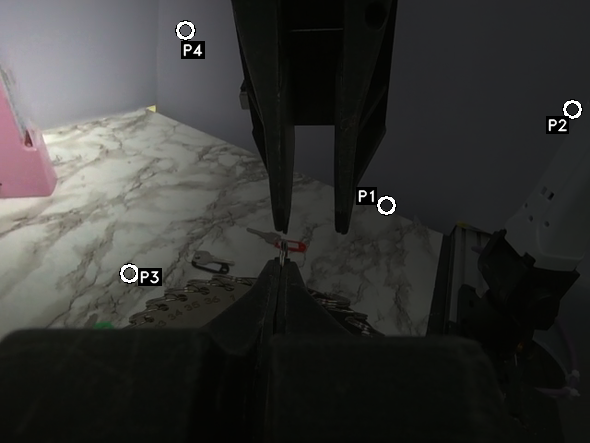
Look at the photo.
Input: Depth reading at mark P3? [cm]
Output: 41.5
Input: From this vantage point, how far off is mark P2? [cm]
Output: 56.8
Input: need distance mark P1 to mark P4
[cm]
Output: 56.7
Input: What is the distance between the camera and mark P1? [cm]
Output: 75.9
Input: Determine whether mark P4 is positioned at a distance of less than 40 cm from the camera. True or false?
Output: False
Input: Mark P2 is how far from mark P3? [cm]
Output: 69.4
